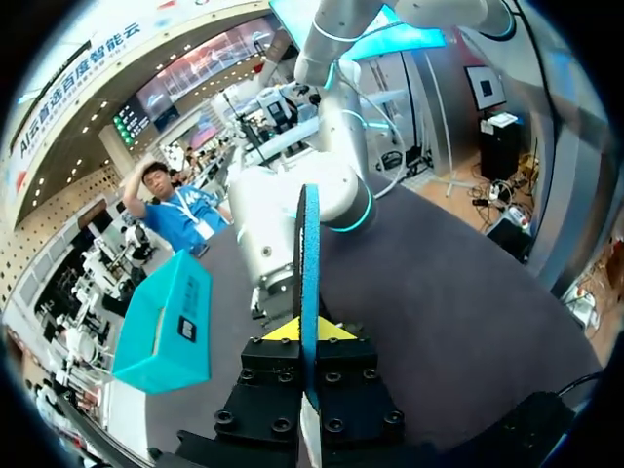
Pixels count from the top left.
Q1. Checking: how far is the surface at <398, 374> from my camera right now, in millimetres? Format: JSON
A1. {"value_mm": 228}

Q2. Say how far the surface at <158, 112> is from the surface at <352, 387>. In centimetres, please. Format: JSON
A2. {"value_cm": 828}

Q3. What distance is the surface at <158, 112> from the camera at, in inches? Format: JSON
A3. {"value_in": 183}

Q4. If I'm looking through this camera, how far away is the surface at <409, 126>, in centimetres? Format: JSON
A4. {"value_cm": 212}

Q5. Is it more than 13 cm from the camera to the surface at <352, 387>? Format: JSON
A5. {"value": false}

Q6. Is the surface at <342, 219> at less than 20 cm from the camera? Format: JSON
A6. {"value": false}

